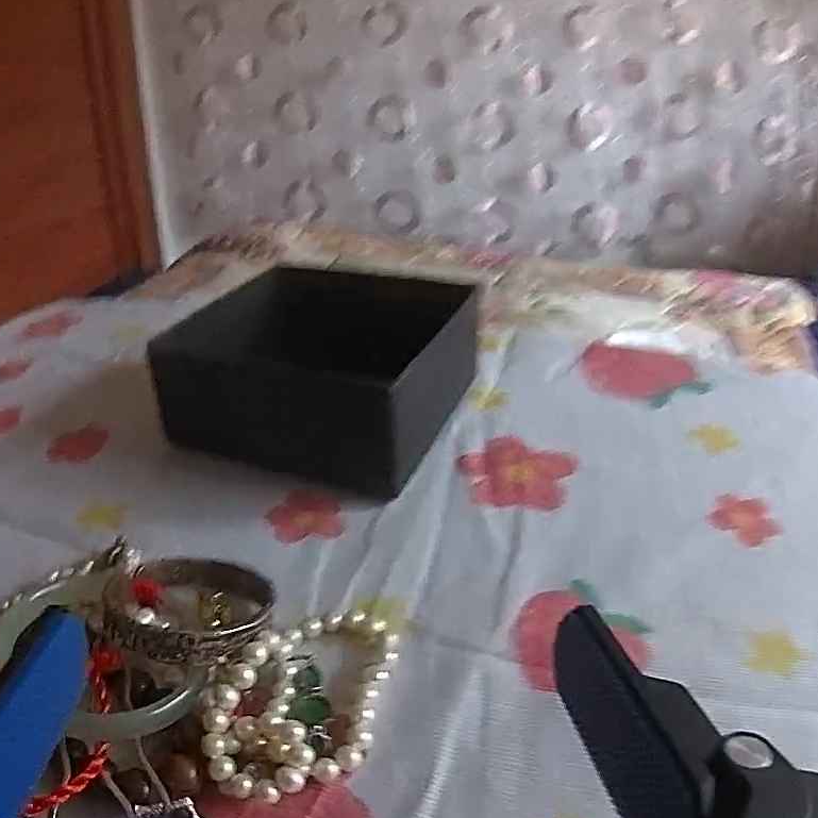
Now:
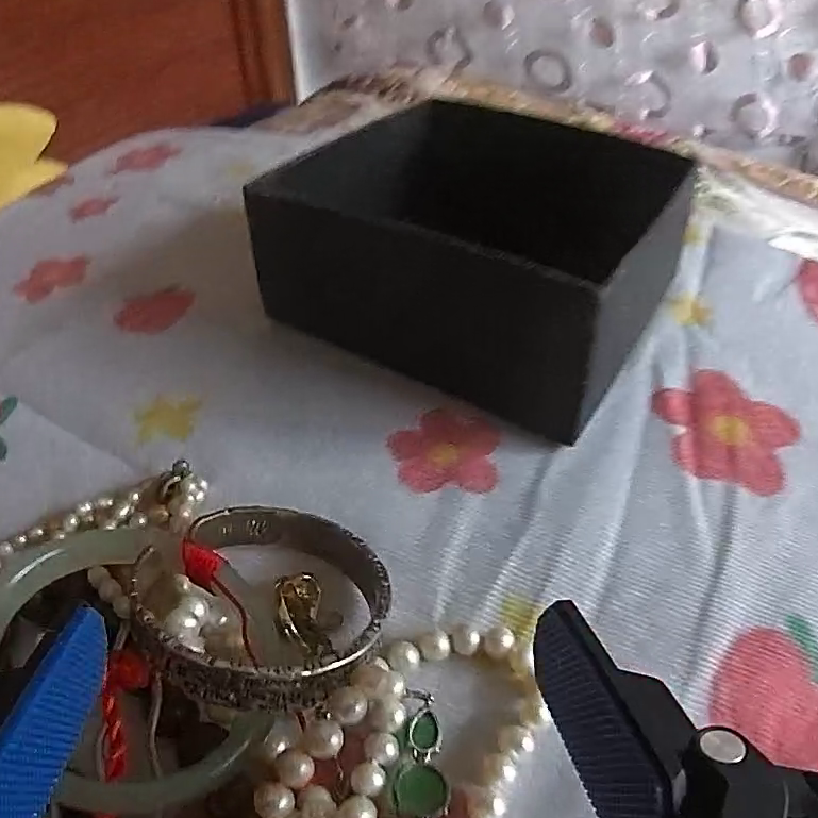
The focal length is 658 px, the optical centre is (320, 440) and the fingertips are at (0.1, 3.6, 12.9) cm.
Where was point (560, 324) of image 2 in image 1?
[367, 416]
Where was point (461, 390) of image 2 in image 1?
[314, 475]
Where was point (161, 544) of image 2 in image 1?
[116, 582]
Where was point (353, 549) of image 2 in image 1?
[247, 579]
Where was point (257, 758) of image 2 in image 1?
[200, 701]
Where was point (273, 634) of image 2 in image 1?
[201, 626]
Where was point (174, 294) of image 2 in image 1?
[92, 432]
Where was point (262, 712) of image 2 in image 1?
[200, 666]
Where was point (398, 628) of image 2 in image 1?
[285, 621]
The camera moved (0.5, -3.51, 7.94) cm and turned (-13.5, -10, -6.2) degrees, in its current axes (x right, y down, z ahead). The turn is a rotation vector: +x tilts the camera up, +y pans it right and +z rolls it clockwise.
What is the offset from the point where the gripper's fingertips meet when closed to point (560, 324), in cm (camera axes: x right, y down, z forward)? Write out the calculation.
In image 1: (367, 416)
Lens distortion: too large to triangulate
Estimated depth ≈ 16.1 cm
Right of the camera ≈ 6.2 cm
Down from the camera ≈ -3.0 cm
From the fingertips = (right, down, depth) − fingertips = (6.2, -3.0, 16.1) − (0.1, 3.6, 12.9) = (6.1, -6.6, 3.2) cm
Between the fingers? no
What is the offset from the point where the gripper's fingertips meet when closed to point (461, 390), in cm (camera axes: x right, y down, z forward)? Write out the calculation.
In image 1: (314, 475)
Lens distortion: small
Corrected for the turn = (314, 475) rotated by (13.5, 10, 6.2) degrees = (436, 323)
Disparity in y = 323 − 390 = -67 px
Pixels from centre = 323 − 440 = -117 px
Depth = (focal length × move down − pixels from centre × move ahead) / disparity = (658 × (-3.51) − (-117) × 7.94) / (-67) = (-2309.58 − (-928.98)) / (-67) = -1380.6 / (-67) = 20.6 cm
Right of the camera = (x − centre x) × depth / focal length = (461 − 320) × 20.6 / 658 = 4.4 cm
Down from the camera = (y − centre y) × depth / focal length = (390 − 440) × 20.6 / 658 = -1.6 cm
From the fingertips = (right, down, depth) − fingertips = (4.4, -1.6, 20.6) − (0.1, 3.6, 12.9) = (4.3, -5.2, 7.7) cm
Between the fingers? no
